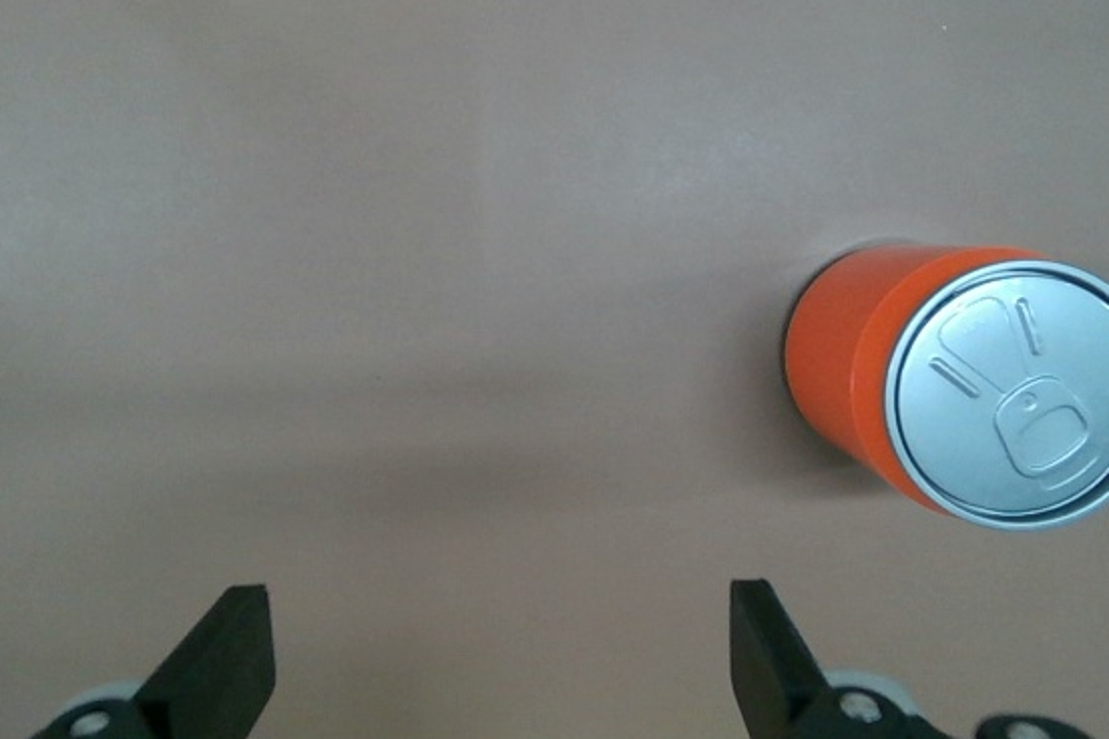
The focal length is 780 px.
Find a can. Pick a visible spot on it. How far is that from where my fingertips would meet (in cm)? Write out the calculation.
Where the fingertips would meet: at (502, 593), depth ~ 16.4 cm
Can: at (987, 376), depth ~ 46.2 cm
Forward = object depth - fingertip depth = 46.2 - 16.4 = 29.8 cm
Right of the fingertips ~ 27.1 cm
Down from the fingertips ~ -2.0 cm
Straight-line distance = sqrt(forward**2 + right**2 + down**2) = sqrt(29.8**2 + 27.1**2 + (-2.0)**2) = 40.3 cm
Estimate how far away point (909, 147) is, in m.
0.65
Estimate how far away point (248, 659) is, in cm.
13.9
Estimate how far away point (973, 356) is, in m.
0.46
